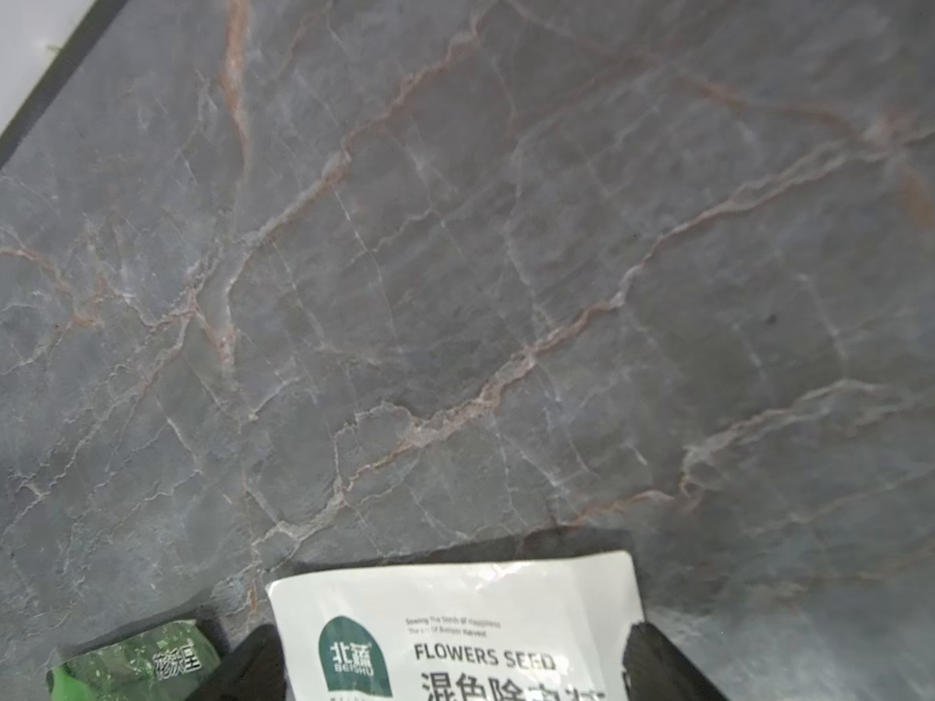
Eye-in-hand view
Query: how do i move the hand so it points straight at the flower-field packet seen at 454,668, left/right and up/down
In centimetres, please. Use signs: + is left and down.
Result: (0.1, 2.9)
Query: How far is it, along the gripper's heading, from the fingertips to the flower-field packet seen at 454,668? In centimetres, please.
Result: 1.5
